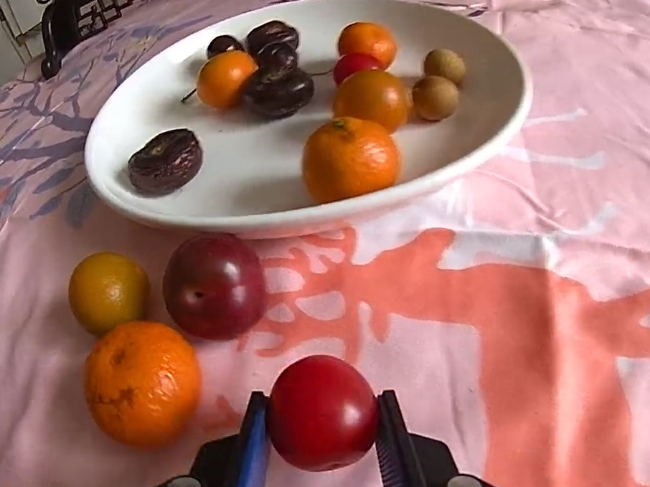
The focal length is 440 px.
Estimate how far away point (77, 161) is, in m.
0.276
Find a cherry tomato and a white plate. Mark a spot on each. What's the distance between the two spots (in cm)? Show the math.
Cherry tomato: pixel (322, 406), depth ≈ 10.8 cm
White plate: pixel (246, 188), depth ≈ 21.0 cm
Gap in the image plane ≈ 8.8 cm
Depth gap = 21.0 - 10.8 = 10.2 cm
Straight-line distance = √(gap in the image plane² + depth gap²) = √(8.8² + 10.2²) = 13.5 cm
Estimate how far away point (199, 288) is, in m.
0.147
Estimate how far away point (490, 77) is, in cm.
21.7
